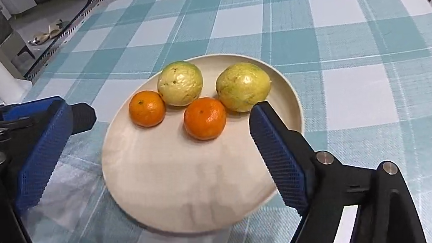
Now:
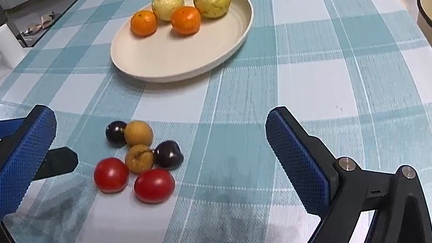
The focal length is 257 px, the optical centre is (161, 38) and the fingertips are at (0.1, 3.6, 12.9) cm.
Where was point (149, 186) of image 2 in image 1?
out of view
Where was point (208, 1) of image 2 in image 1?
[239, 97]
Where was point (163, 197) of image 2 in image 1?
out of view
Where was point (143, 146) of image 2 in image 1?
out of view
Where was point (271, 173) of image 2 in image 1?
out of view
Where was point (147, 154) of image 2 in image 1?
out of view
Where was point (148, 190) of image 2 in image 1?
out of view
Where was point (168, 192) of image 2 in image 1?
out of view
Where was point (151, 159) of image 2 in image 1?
out of view
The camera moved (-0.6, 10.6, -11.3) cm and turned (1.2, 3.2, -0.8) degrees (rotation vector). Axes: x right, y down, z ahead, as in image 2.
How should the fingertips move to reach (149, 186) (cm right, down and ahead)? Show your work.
In image 1: out of view, so can't triangulate
Estimated depth ~ 16.8 cm
Right of the camera ~ -0.9 cm
Down from the camera ~ 11.0 cm
Offset = (right, down, depth) - fingertips = (-0.9, 11.0, 16.8) - (0.1, 3.6, 12.9) = (-1.0, 7.4, 3.9) cm
Would closing now pinch that exact spot? no
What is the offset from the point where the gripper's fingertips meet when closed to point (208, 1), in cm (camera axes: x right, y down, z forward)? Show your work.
In image 1: (239, 97)
Lens distortion: small
With the camera's turn undone = (239, 97) rotated by (-1.2, -3.2, 0.8) degrees = (223, 103)
Shift in y = 103 - 1 = 102 px
Pixels from centre = 103 - 38 = 65 px
Depth = (focal length * move down - pixels from centre * move ahead) / shift = (257 * 10.6 - 65 * (-11.3)) / 102 = (2724.2 - (-734.5)) / 102 = 3458.7 / 102 = 33.9 cm
Right of the camera ~ 6.4 cm
Down from the camera ~ -4.9 cm
Offset = (right, down, depth) - fingertips = (6.4, -4.9, 33.9) - (0.1, 3.6, 12.9) = (6.3, -8.5, 21.0) cm
Would closing now pinch that exact spot? no
